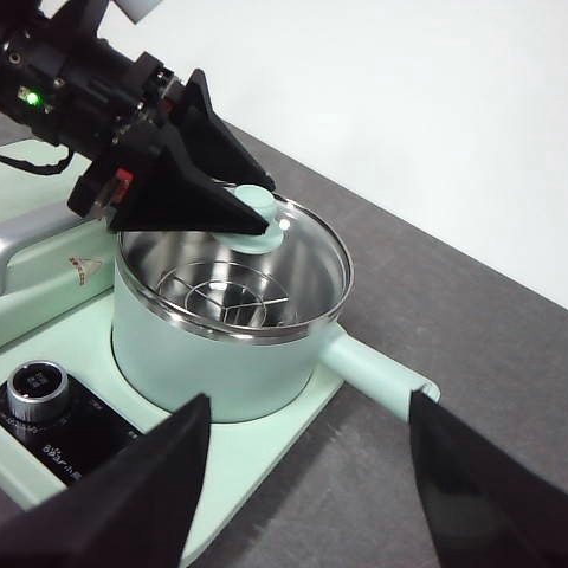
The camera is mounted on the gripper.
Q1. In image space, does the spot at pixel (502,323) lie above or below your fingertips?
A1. In the frame, the spot at pixel (502,323) is above the fingertips.

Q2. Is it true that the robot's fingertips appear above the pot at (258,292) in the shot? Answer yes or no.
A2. No.

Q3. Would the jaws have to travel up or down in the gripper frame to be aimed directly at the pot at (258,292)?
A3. Go down.

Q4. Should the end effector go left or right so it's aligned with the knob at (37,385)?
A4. Easy: left.

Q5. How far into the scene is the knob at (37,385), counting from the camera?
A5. Roughly 12.6 in from the viewpoint.

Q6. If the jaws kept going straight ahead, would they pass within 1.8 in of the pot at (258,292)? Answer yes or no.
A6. No

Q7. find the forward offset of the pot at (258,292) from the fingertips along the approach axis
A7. I'd say 11.3 in.

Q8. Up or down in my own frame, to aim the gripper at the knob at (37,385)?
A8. It's down.

